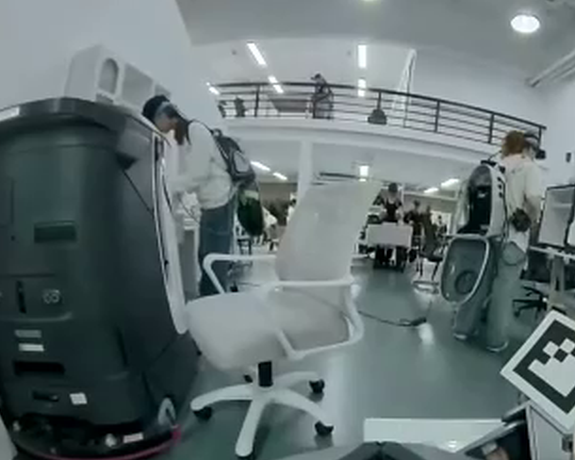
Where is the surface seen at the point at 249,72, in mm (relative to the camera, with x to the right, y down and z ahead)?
(-1011, -3723, 6894)

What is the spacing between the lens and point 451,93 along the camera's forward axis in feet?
16.052

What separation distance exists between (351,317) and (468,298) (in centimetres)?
100.9

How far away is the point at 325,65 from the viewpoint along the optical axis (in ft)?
20.557

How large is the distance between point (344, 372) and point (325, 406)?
301mm

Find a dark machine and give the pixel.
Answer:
[63, 283]

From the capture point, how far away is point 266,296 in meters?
0.654

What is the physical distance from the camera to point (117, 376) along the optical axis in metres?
0.718

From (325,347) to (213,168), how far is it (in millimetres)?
1423

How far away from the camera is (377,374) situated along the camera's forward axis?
1.203 m

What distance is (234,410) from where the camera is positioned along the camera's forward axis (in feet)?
3.183

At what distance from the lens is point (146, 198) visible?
3.031 feet

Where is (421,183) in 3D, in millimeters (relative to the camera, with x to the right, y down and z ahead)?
(2856, -1133, 5920)

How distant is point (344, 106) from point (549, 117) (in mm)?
4111

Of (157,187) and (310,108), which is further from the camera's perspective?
(310,108)

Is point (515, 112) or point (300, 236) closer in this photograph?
point (300, 236)

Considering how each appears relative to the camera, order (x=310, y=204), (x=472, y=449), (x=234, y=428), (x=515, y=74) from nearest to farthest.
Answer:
(x=472, y=449) → (x=234, y=428) → (x=310, y=204) → (x=515, y=74)

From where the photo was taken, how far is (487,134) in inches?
182.72
